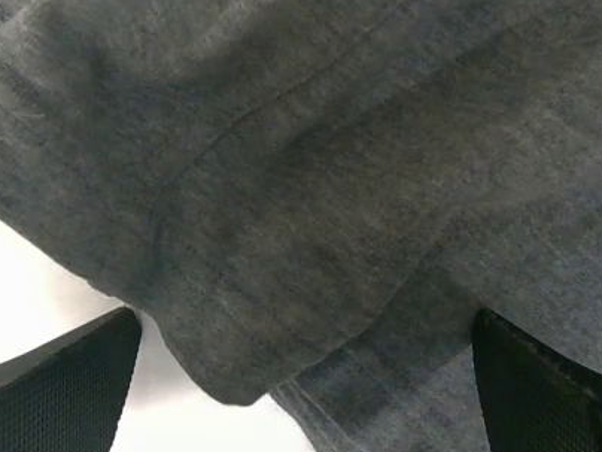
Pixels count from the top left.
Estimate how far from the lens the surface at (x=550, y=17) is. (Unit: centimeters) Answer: roughly 12.0 cm
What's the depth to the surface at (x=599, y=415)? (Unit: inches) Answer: roughly 3.1 in
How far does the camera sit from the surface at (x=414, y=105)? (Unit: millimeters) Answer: roughly 120 mm
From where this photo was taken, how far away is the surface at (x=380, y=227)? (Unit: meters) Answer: roughly 0.119 m
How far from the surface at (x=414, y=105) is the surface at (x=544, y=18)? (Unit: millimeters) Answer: roughly 33 mm
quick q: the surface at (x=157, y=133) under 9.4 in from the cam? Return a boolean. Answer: true
